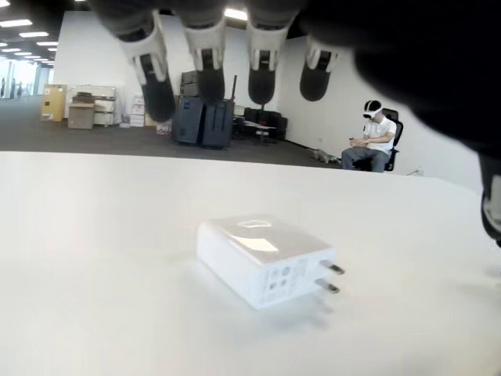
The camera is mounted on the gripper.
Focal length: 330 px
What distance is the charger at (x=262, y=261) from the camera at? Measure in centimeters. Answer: ~16.0 cm.
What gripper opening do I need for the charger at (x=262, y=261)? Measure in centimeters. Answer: ~7.6 cm.
